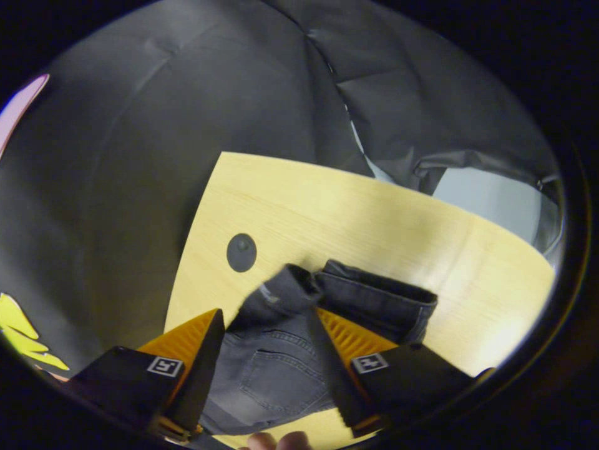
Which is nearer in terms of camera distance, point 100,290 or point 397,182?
point 100,290

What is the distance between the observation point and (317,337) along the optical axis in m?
0.12

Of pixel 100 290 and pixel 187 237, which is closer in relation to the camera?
pixel 100 290

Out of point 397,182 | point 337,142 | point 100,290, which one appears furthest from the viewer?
point 397,182

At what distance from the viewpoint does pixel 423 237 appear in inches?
6.05

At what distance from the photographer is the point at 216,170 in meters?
0.32

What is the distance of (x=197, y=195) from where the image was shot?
31.2cm

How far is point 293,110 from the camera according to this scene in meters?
0.34

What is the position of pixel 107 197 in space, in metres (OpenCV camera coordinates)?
(-0.255, -0.046, 0.173)

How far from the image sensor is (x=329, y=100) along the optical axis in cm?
42.7

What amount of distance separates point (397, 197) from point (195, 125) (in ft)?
0.98

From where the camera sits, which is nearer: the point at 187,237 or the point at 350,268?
the point at 350,268

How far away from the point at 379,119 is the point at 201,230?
2.211 feet

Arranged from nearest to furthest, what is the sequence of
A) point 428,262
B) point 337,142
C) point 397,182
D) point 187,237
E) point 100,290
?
point 428,262, point 100,290, point 187,237, point 337,142, point 397,182

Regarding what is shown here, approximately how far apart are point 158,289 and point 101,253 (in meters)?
0.15

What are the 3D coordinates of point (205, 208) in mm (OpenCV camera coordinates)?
(-158, -33, 311)

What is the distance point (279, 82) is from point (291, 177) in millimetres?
248

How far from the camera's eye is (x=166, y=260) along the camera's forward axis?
0.980ft

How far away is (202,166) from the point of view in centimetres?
29.4

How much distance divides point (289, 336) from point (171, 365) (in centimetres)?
14.0

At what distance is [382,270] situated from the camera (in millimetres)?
165

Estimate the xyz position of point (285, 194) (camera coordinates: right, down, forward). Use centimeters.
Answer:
(-1.6, -4.1, 23.5)

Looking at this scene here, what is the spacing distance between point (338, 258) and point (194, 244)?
25.2 centimetres
